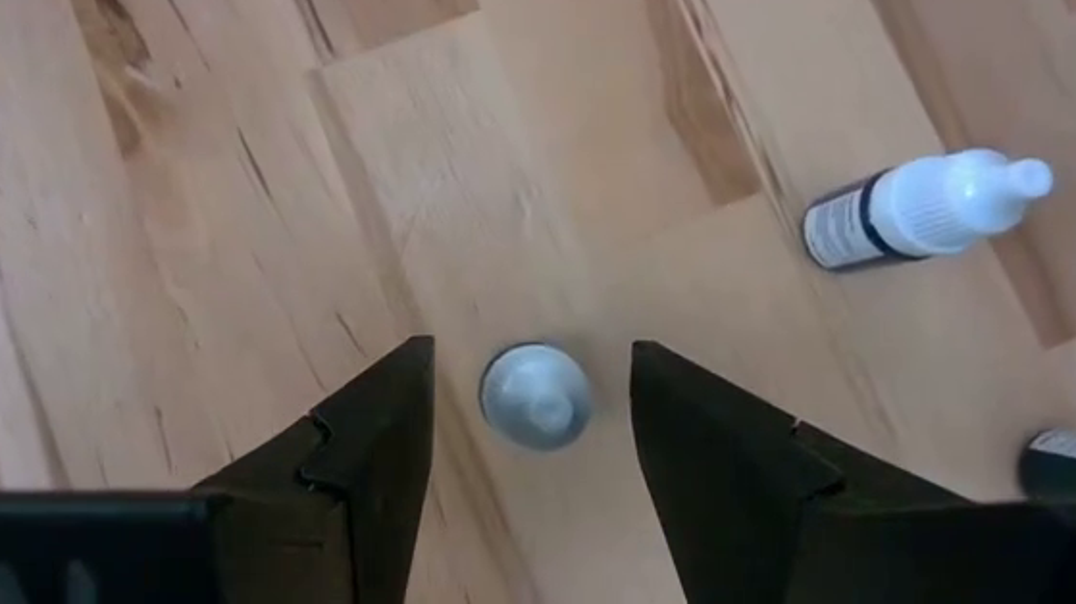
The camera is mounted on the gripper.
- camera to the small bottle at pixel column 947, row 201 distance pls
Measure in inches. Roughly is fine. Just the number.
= 4
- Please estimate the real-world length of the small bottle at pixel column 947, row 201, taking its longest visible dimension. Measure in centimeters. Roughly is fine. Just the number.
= 5
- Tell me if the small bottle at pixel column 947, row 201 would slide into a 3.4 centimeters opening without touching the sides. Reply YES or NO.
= YES.
